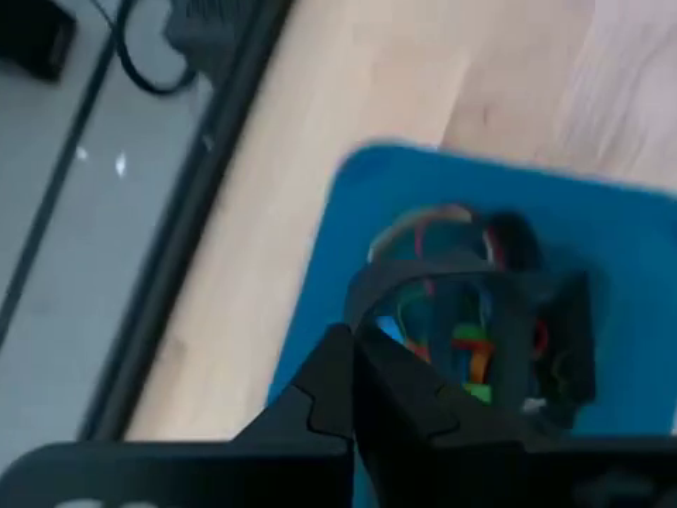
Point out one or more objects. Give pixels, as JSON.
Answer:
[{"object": "rubber bands", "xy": [478, 364]}]

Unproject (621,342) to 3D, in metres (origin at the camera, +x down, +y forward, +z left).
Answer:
(0.031, 0.164, -0.097)

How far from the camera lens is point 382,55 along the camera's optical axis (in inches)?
10.00

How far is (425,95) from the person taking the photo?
0.244 meters

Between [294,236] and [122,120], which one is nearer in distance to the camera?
[294,236]

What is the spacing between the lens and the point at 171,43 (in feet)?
2.180

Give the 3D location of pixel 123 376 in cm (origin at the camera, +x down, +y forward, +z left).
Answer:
(6.9, 24.7, 12.1)

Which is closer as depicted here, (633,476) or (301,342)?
(633,476)

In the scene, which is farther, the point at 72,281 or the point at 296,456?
the point at 72,281

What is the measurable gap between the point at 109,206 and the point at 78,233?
0.135m

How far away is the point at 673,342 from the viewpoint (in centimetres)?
14.8

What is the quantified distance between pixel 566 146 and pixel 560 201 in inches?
2.70

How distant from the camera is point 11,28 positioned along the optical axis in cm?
128.7

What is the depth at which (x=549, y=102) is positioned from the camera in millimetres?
228

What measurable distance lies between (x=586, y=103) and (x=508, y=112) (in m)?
0.034

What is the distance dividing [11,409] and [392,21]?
159.0 centimetres

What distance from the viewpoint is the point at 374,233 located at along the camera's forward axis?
197 millimetres

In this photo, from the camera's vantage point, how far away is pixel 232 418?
0.805 feet
